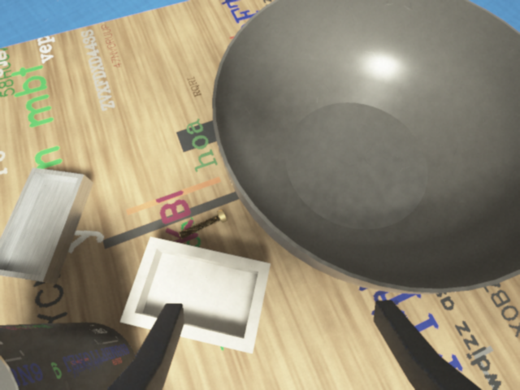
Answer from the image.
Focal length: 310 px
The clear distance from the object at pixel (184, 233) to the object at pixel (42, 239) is 74mm.
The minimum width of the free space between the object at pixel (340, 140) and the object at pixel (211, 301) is 19mm.
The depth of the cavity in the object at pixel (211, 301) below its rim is 14mm.
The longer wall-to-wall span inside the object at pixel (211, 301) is 66mm.
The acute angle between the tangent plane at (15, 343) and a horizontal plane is 90°.
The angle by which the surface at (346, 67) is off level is 40°.
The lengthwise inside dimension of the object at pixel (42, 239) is 68mm.
